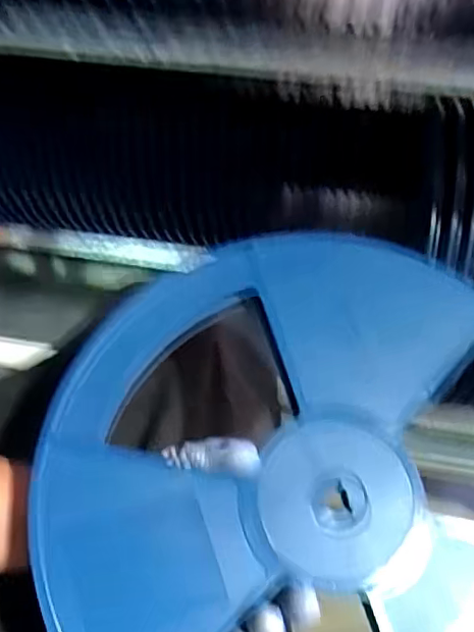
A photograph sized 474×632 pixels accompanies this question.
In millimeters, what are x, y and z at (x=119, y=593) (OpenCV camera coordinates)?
(-62, 146, 292)

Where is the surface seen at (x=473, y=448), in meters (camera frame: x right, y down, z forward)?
(0.285, 0.160, 0.693)

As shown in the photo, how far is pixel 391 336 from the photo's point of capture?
0.367 meters

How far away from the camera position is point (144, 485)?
0.314m

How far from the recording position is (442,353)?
14.29 inches

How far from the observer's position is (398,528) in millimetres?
313

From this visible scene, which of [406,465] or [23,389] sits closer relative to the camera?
[406,465]

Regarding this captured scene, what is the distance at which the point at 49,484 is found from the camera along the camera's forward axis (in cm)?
30.6

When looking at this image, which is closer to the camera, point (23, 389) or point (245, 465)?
point (245, 465)

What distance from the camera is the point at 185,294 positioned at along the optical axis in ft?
1.179

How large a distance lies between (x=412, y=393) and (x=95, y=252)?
26.64 inches

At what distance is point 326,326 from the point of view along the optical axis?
36.3 centimetres

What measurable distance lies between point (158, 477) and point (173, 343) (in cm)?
8.5

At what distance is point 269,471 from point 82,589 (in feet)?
0.386

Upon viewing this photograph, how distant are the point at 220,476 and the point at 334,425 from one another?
0.237 ft

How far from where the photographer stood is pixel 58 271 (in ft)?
3.325

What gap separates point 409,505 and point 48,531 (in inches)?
7.84

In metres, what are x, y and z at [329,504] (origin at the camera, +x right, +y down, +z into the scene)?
(0.052, 0.106, 0.318)

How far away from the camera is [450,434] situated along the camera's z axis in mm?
699

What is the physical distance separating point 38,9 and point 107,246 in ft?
1.495

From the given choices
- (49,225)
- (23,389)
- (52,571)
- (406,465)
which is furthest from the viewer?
(49,225)

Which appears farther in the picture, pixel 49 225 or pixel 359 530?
pixel 49 225

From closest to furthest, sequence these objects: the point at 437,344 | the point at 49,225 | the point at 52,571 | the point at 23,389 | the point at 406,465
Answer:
the point at 52,571 < the point at 406,465 < the point at 437,344 < the point at 23,389 < the point at 49,225
